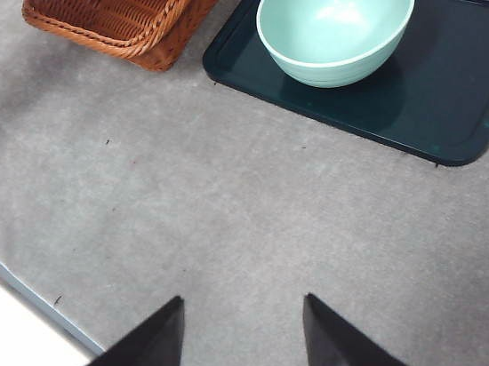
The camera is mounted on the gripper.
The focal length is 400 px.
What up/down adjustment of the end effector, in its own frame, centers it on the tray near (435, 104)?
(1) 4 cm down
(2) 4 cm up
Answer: 2
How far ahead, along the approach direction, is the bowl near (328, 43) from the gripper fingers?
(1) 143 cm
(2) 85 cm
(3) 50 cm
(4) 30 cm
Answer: 4
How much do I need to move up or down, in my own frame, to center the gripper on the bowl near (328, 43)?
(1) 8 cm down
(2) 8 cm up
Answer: 2
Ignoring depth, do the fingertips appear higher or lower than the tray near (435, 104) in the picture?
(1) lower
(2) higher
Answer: 1
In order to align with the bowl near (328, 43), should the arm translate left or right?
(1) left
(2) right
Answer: 2
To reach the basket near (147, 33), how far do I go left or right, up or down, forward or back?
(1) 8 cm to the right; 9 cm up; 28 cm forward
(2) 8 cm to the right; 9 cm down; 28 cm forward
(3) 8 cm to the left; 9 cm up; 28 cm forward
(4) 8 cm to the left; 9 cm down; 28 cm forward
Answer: 3
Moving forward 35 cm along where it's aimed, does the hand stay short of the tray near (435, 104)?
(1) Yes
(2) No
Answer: 2
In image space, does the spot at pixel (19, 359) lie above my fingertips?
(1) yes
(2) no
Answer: 2
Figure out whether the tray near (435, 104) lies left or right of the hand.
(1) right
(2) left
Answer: 1
